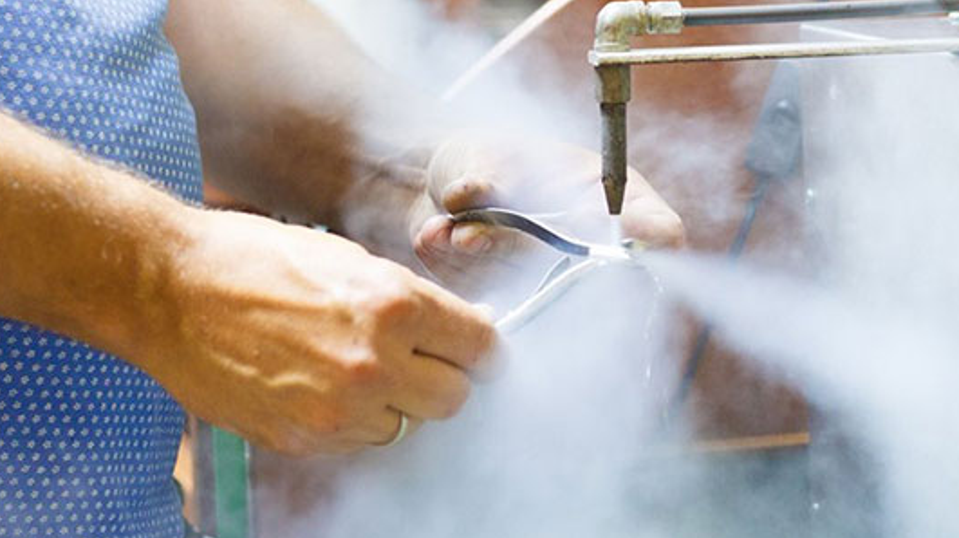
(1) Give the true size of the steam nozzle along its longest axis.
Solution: 5.5 centimetres
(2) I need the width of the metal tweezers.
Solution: 3.9 centimetres
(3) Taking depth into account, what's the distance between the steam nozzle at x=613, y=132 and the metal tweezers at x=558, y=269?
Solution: 6.3 centimetres
